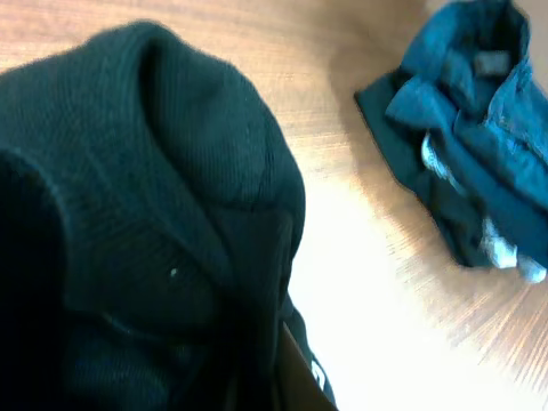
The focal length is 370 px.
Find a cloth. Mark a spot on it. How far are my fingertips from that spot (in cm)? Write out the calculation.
Where the fingertips would meet: at (254, 337), depth ≈ 9.5 cm
Cloth: at (505, 143), depth ≈ 34.1 cm
Forward = object depth − fingertip depth = 34.1 − 9.5 = 24.6 cm
Right of the fingertips ≈ 23.0 cm
Down from the fingertips ≈ -9.2 cm
Total distance = √(forward² + right² + down²) = √(24.6² + 23.0² + (-9.2)²) = 34.9 cm
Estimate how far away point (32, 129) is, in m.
0.089
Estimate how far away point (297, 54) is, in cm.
40.2
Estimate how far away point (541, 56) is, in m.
0.615
